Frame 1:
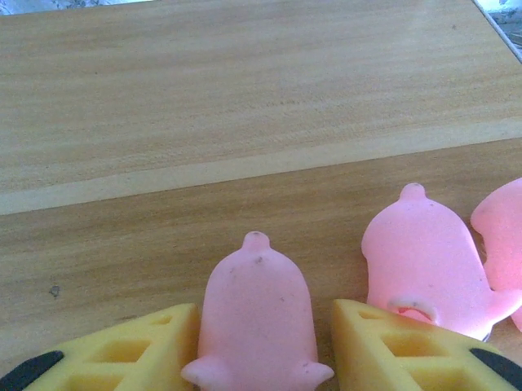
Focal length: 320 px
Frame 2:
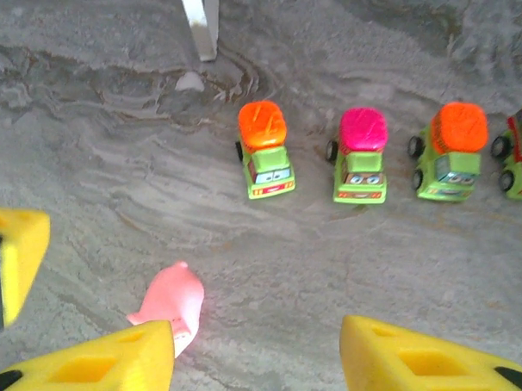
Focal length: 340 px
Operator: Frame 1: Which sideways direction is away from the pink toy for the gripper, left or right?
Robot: left
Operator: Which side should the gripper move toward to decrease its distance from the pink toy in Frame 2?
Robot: left
